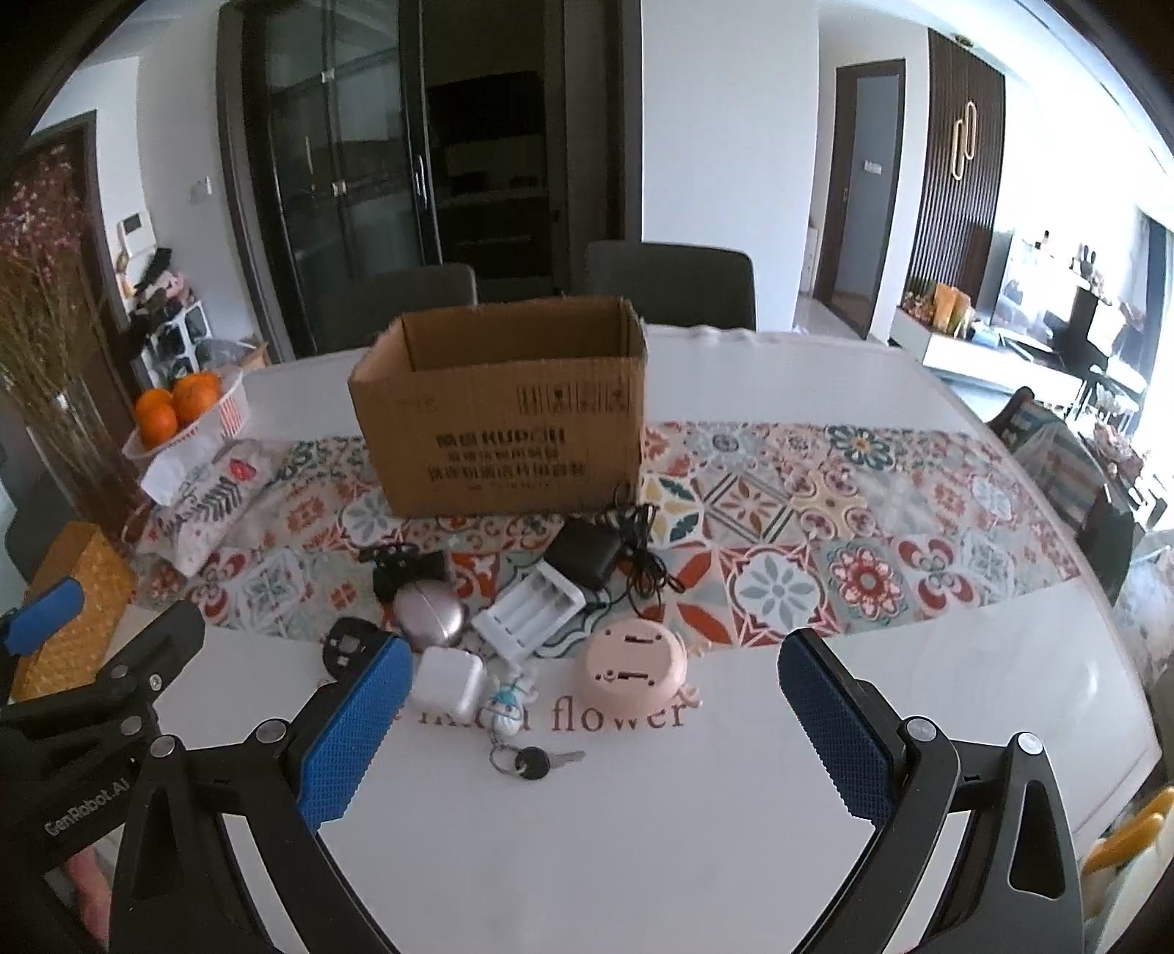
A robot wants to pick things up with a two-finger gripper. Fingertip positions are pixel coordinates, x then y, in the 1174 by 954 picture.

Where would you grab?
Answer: [[563, 670], [696, 685]]

